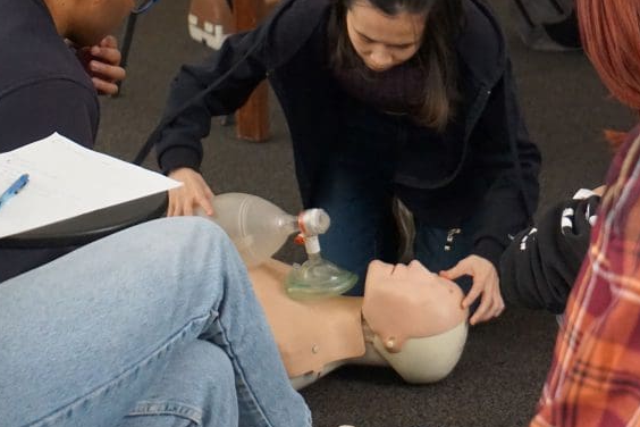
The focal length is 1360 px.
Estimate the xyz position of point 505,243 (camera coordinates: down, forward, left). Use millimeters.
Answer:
(45, 2051, -280)

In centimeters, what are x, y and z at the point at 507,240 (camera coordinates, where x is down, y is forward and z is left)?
(4, 205, -28)

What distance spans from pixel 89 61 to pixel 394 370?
0.68 m

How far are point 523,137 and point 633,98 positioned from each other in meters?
0.69

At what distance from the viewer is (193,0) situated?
356cm

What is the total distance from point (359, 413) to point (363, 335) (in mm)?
120

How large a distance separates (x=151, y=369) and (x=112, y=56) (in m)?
0.94

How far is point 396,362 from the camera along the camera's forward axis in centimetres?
206

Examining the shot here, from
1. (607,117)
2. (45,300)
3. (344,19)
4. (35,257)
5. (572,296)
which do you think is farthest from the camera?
(607,117)

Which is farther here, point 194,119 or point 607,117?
point 607,117

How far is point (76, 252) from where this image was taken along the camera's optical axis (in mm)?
1176

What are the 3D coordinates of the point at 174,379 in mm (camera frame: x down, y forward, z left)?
(146, 1206, 129)

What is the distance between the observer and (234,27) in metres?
3.12

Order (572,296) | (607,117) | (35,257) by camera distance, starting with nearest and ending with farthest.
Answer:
(572,296)
(35,257)
(607,117)

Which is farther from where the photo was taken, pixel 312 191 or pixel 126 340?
pixel 312 191

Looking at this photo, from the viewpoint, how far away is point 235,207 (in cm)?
228

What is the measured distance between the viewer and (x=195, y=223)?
1.22 meters

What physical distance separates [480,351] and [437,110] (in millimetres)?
423

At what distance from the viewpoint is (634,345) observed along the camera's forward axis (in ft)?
2.17

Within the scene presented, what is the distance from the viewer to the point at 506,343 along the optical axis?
2.24 m

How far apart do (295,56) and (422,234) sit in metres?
0.43

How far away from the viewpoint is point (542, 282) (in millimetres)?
1568
